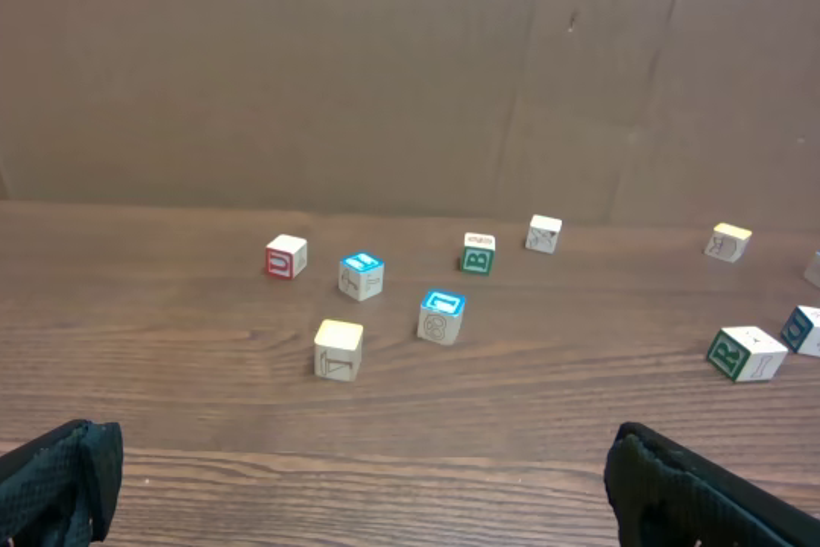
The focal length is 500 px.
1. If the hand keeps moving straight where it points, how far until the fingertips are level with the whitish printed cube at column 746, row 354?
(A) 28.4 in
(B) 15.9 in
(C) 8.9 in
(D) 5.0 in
C
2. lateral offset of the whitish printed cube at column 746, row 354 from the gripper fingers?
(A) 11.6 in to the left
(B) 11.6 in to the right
B
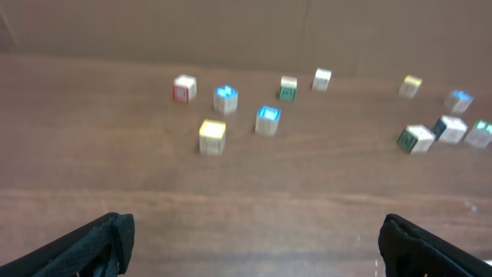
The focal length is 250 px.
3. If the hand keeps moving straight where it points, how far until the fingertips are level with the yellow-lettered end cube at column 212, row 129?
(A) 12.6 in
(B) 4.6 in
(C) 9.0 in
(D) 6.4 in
C
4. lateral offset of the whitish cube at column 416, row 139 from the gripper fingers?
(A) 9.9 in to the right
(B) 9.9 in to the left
A
